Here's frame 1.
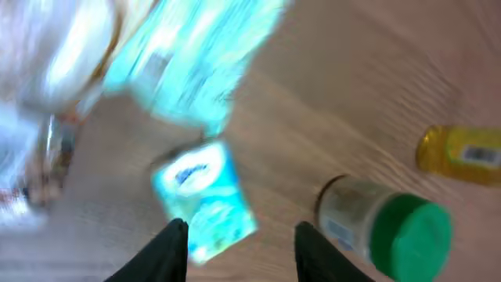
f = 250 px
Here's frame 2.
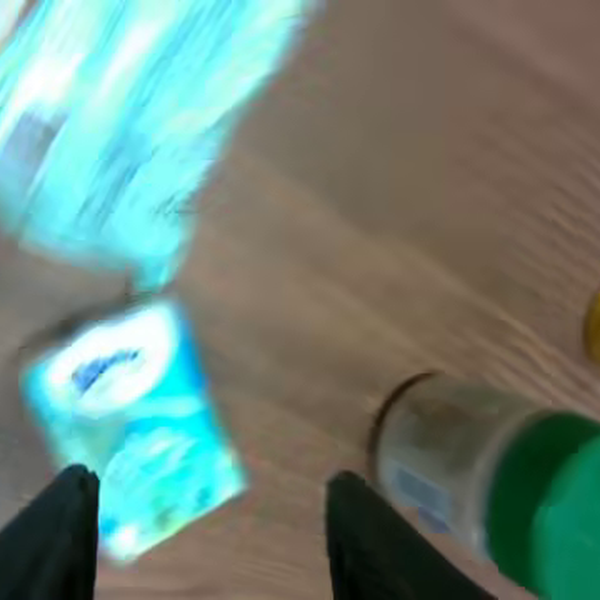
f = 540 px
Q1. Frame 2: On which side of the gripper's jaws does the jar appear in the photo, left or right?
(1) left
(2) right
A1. 2

